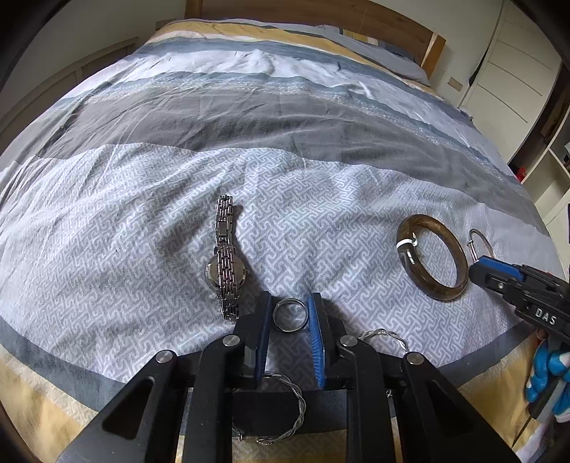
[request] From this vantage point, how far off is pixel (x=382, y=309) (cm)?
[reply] The camera is 11.8 cm from pixel (x=382, y=309).
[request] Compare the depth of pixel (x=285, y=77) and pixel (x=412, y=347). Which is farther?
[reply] Pixel (x=285, y=77) is the farther one.
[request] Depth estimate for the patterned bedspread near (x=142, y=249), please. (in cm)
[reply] The depth is 10.5 cm.
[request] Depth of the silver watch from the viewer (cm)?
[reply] Roughly 11.3 cm.
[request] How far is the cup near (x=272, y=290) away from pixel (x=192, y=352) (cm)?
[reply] I can't find the cup in this picture.
